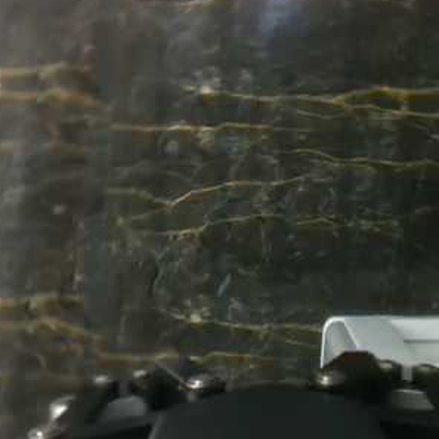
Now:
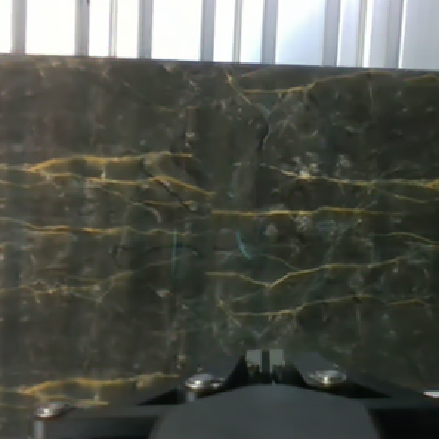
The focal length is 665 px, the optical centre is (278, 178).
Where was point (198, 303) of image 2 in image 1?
[96, 221]
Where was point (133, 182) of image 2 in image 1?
[29, 95]
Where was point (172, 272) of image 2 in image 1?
[68, 188]
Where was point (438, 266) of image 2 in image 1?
[344, 185]
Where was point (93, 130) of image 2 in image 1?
out of view
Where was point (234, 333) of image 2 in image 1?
[133, 252]
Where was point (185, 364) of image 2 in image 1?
[82, 284]
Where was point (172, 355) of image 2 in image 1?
[67, 275]
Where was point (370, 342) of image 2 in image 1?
[273, 264]
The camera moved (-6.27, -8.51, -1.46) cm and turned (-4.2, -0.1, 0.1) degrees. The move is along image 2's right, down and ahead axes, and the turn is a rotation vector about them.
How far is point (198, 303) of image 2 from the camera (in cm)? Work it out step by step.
Same point in image 1: (96, 221)
Lens distortion: small
With the camera's turn undone = (96, 221) rotated by (4.2, 0.1, -0.1) degrees = (98, 172)
Parallax in y = 172 − 303 = -131 px
Pixels from centre = 172 − 178 = -6 px
Depth = (focal length × move down − pixels from centre × move ahead) ÷ parallax = (665 × (-8.51) − (-6) × (-1.46)) ÷ (-131) = (-5659.15 − 8.76) ÷ (-131) = -5667.91 ÷ (-131) = 43.3 cm
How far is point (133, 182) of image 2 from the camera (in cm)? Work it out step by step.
Same point in image 1: (29, 95)
Lens distortion: small
With the camera's turn undone = (29, 95) rotated by (4.2, 0.1, -0.1) degrees = (27, 45)
Parallax in y = 45 − 182 = -137 px
Pixels from centre = 45 − 178 = -133 px
Depth = (focal length × move down − pixels from centre × move ahead) ÷ parallax = (665 × (-8.51) − (-133) × (-1.46)) ÷ (-137) = (-5659.15 − 194.18) ÷ (-137) = -5853.33 ÷ (-137) = 42.7 cm
